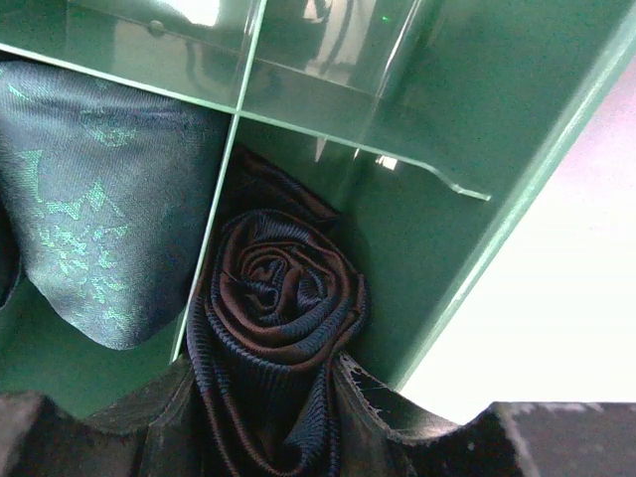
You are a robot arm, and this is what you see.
the green compartment organizer located at x=418, y=101 left or right of hand ... Right
forward distance from the jaw tips along the approach axis to the green compartment organizer located at x=418, y=101 ... 5.0 centimeters
